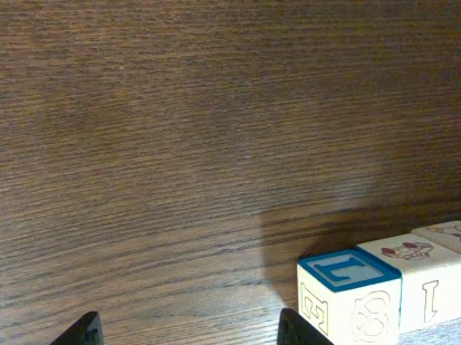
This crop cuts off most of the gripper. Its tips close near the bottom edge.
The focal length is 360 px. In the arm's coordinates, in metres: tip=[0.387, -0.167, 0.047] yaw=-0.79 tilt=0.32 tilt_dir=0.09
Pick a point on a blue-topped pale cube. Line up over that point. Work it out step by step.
Blue-topped pale cube: at (348, 296)
Going straight down, the gripper lands at: (162, 255)
Error right in the image ≈ 0.067 m
Error up in the image ≈ -0.010 m
Image right, in the arm's axes = (cos(yaw), sin(yaw)) = (cos(-0.79), sin(-0.79)) = (0.704, -0.710)
Image up, in the arm's axes = (-sin(yaw), cos(yaw)) = (0.710, 0.704)
Move = error right × image right + error up × image up = 0.067 × (0.704, -0.710) + (-0.010) × (0.710, 0.704) = (0.040, -0.055) m
New position = tip + move = (0.387, -0.167) + (0.040, -0.055) = (0.427, -0.222) m
Length of the move = √(0.040² + (-0.055)²) = 0.068 m
Lined up before the move (within 0.02 m)? 0.068 ≥ 0.02, so no
